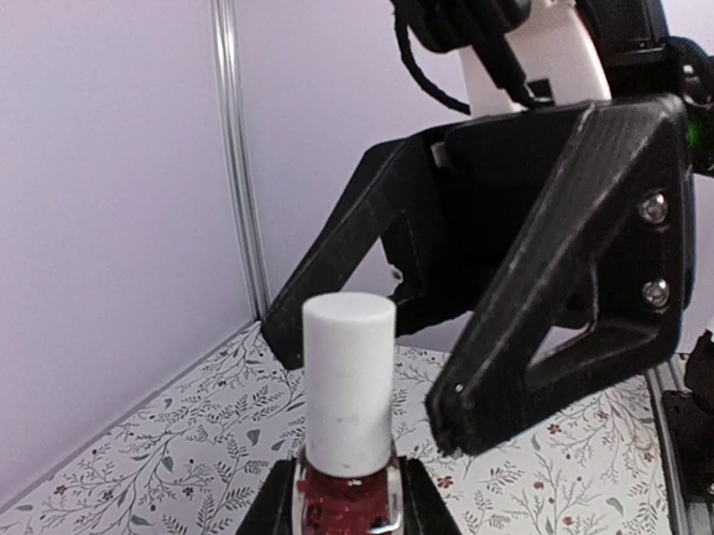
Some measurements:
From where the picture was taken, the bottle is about 3 inches away.
